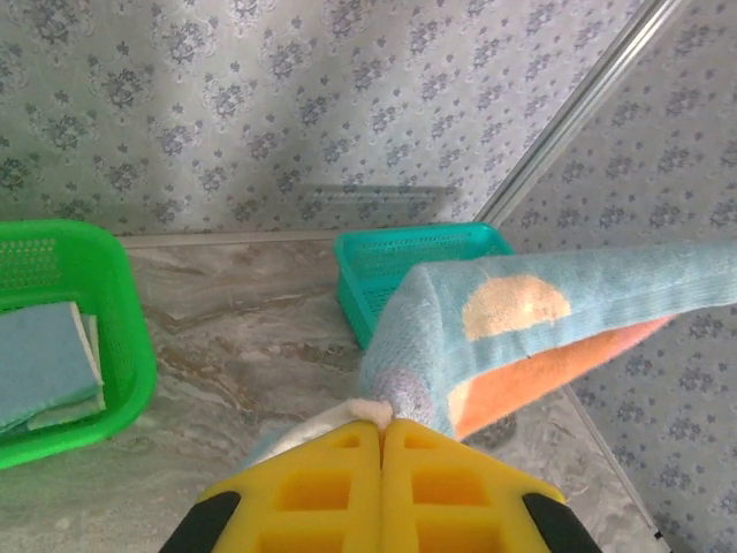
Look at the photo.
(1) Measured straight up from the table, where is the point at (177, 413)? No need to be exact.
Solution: 0mm
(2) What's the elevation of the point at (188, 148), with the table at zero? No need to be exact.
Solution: 151mm
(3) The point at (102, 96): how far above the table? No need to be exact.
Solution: 216mm
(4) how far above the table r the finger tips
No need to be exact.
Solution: 473mm
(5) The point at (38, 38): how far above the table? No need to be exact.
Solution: 270mm
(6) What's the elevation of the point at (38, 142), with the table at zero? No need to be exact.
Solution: 147mm
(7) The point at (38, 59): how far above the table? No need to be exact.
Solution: 250mm
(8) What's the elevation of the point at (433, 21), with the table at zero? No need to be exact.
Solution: 379mm
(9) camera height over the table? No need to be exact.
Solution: 558mm
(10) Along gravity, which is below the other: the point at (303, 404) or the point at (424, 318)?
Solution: the point at (303, 404)
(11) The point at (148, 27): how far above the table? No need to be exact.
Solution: 302mm
